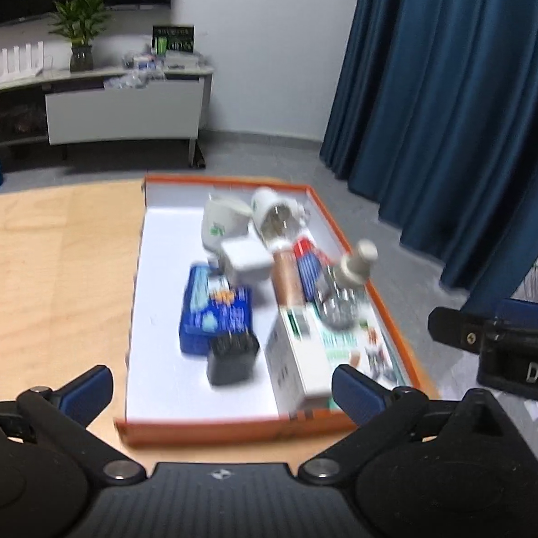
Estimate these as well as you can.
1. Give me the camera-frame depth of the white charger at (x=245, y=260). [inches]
11in.
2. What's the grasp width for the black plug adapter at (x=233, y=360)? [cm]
3cm.
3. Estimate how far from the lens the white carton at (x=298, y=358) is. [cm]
22cm.
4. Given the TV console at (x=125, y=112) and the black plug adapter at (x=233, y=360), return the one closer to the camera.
The black plug adapter.
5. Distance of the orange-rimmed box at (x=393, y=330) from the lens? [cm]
27cm.
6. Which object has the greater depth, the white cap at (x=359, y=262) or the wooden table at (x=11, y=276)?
The wooden table.
